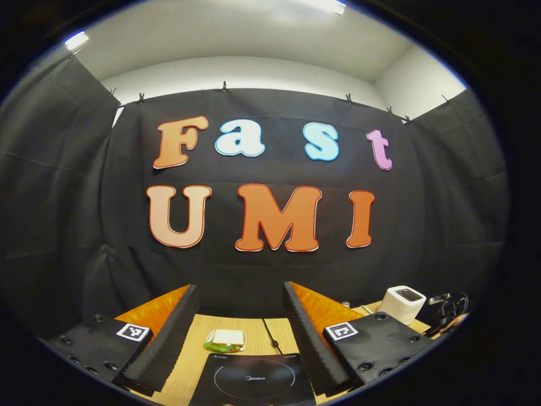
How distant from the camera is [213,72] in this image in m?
1.016

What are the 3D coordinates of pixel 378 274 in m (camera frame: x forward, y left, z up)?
(0.719, -0.580, -0.402)

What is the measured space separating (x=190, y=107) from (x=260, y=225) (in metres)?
0.764

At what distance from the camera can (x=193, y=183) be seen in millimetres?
661

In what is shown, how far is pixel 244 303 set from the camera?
647 millimetres

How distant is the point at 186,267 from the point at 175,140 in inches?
25.46

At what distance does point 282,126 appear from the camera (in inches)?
28.96

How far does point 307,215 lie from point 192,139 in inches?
24.17

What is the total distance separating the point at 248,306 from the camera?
25.46 inches

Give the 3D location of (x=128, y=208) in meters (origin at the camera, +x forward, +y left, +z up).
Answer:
(0.617, 0.636, -0.027)

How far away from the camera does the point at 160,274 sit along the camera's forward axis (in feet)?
2.050

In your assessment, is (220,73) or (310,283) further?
(220,73)

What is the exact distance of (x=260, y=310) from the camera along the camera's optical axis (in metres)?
0.649

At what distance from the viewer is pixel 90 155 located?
48.0 cm

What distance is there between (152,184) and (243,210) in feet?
1.393

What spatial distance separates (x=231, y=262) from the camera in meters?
0.658

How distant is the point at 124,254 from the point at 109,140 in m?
0.716

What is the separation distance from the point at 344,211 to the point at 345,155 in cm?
27.9

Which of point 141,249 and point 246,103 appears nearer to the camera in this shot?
point 141,249

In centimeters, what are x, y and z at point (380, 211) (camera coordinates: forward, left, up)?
(72.5, -52.3, -4.4)

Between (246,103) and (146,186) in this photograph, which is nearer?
(146,186)
